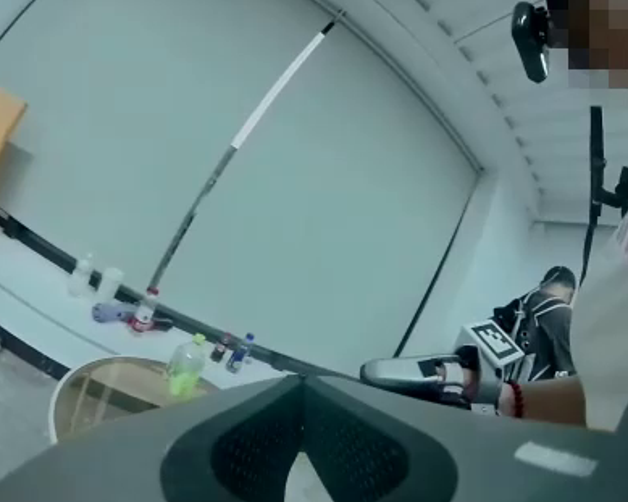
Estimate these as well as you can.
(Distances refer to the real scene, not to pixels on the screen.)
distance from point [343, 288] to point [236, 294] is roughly 0.64 meters
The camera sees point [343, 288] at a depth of 1.47 meters.
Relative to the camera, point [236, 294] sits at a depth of 1.20 meters.
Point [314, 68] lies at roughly 1.26 meters from the camera.
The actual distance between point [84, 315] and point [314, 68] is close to 1.71 meters.
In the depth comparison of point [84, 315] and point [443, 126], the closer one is point [84, 315].
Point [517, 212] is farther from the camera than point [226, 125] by 0.97 meters.
